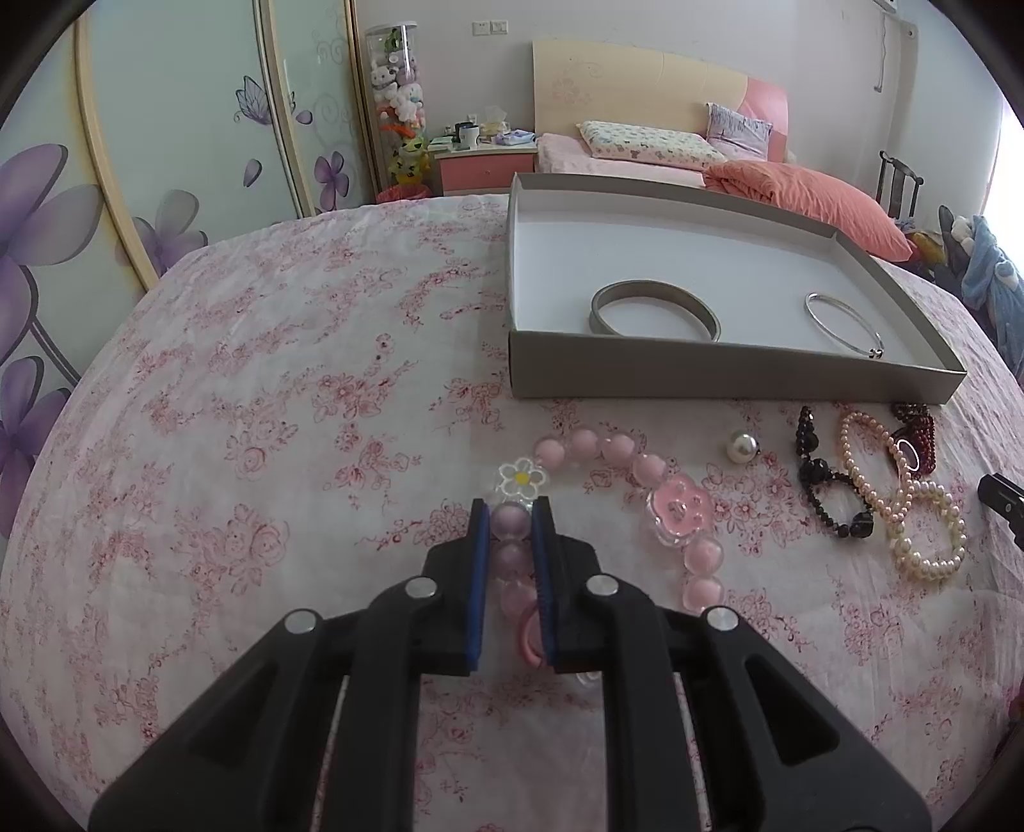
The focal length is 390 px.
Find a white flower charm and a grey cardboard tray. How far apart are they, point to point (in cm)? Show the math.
White flower charm: pixel (524, 478), depth: about 13.7 cm
Grey cardboard tray: pixel (581, 235), depth: about 25.5 cm
Difference in the image plane: about 15.8 cm
Depth difference = 25.5 - 13.7 = 11.8 cm
Straight-line distance = sqrt(difference in the image plane^2 + depth difference^2) = sqrt(15.8^2 + 11.8^2) = 19.7 cm
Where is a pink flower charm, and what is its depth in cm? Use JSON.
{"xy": [680, 509], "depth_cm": 12.5}
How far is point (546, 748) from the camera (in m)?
0.08
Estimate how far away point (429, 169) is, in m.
1.62
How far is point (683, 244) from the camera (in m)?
0.25
